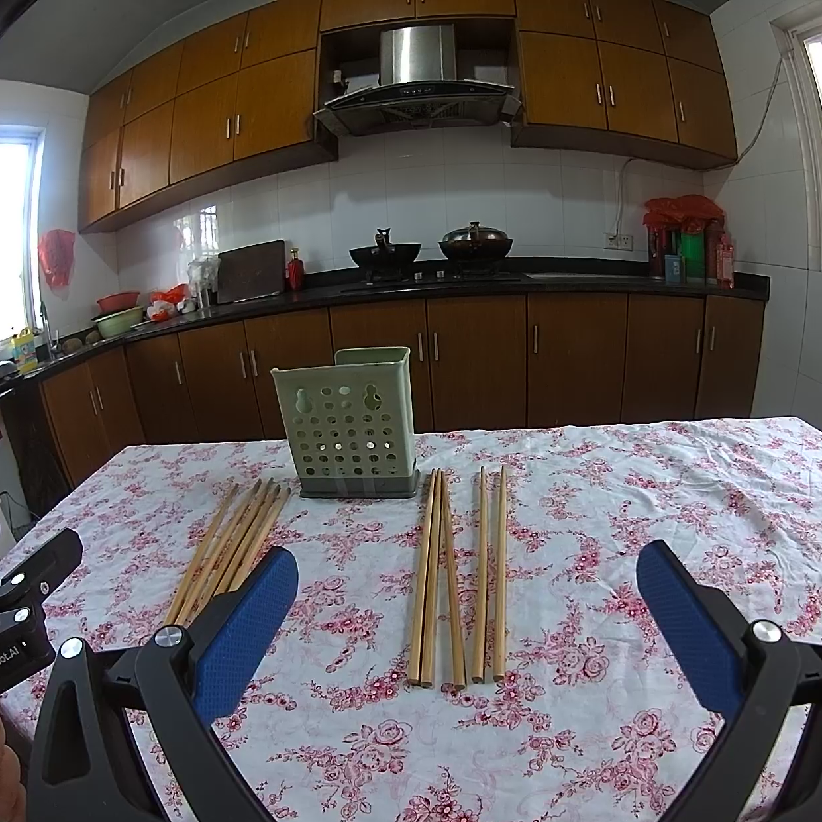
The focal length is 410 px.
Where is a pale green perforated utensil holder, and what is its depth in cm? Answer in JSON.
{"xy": [345, 414], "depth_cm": 37.1}
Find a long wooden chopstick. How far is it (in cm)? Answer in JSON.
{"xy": [220, 513], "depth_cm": 37.5}
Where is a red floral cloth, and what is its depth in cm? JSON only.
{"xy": [562, 760], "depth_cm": 15.8}
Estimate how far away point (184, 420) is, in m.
1.58
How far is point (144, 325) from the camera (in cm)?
160.6
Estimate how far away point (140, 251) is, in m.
1.74
